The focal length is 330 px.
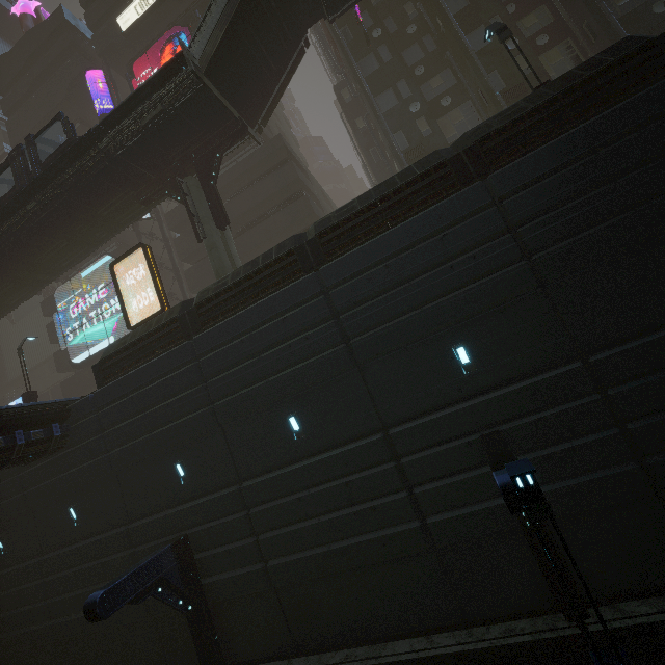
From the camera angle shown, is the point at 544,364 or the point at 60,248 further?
the point at 60,248

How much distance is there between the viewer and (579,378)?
29.6 ft

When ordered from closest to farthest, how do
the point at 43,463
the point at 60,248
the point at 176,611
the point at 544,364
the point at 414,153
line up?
the point at 544,364 → the point at 176,611 → the point at 43,463 → the point at 414,153 → the point at 60,248

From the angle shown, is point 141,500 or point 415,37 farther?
point 415,37

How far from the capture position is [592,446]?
8859 mm

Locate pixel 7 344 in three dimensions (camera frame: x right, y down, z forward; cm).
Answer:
(-4062, 149, 4159)

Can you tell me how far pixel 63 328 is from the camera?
31.3m

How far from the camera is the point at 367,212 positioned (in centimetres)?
1180

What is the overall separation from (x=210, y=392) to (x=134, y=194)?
47.3 feet

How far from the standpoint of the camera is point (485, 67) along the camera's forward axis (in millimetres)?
19578

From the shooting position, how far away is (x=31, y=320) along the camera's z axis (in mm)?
40312

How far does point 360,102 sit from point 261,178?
1006 centimetres

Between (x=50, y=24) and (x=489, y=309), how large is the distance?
173 feet

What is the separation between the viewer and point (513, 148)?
33.9 feet

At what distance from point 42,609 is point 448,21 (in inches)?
1510

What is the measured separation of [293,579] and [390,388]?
7.43 m

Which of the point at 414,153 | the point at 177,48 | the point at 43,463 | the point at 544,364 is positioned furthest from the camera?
the point at 177,48

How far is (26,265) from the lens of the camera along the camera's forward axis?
22.0m

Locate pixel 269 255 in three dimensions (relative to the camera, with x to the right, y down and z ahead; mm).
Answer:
(-2514, -3096, 13297)

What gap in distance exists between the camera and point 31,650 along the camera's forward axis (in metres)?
15.8

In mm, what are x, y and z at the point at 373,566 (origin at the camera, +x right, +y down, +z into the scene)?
(1332, 7603, 10789)

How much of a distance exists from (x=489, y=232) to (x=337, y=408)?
740 cm

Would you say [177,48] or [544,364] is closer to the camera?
[544,364]
